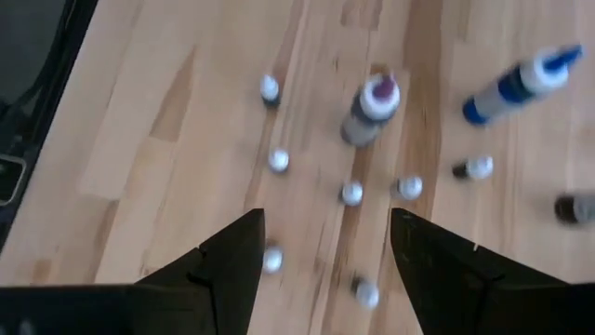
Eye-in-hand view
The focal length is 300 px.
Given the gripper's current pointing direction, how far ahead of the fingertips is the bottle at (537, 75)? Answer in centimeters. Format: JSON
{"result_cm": 15.1}
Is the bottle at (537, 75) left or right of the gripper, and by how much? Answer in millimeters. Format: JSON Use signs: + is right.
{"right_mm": 172}
